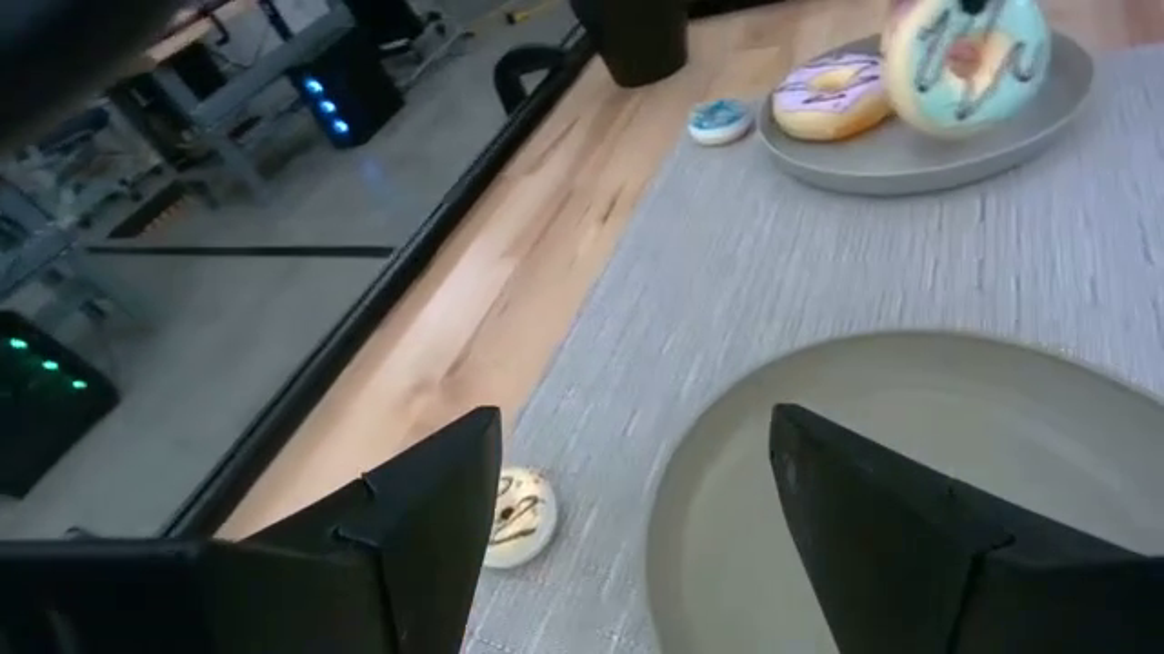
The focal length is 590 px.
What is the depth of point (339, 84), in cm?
323.9
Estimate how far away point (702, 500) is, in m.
0.254
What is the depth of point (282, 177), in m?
3.438
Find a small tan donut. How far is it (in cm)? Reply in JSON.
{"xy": [517, 515], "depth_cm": 27.5}
